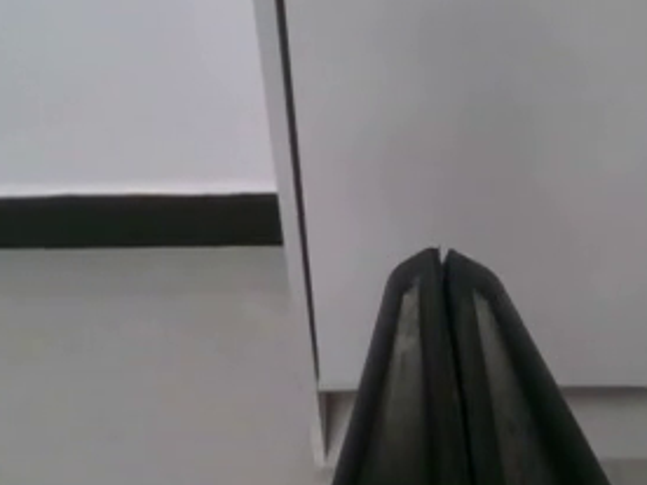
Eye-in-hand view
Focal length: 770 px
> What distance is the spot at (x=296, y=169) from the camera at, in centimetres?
35.2 centimetres
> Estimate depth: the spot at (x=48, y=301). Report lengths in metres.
0.698 metres
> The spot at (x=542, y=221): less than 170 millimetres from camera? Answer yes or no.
No
